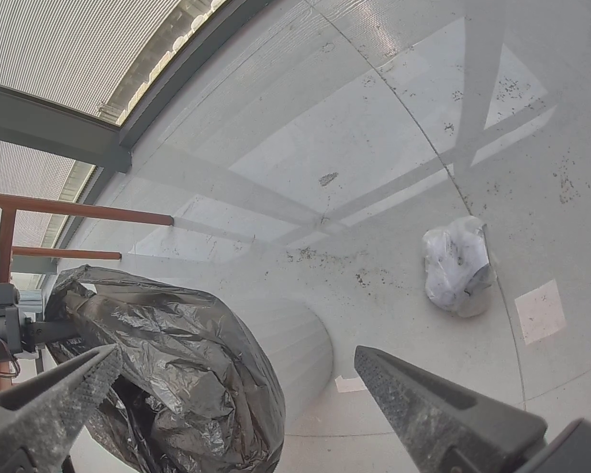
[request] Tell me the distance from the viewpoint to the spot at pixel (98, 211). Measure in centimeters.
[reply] Looks like 41.5 cm.
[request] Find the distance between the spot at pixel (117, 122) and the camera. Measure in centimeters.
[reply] 73.7 cm from the camera.
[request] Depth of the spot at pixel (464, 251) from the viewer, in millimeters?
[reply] About 236 mm from the camera.
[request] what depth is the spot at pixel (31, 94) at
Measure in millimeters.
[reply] Close to 431 mm.
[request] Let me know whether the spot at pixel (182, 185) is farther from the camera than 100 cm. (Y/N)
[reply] N
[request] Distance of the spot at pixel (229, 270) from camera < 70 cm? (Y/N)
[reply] Y
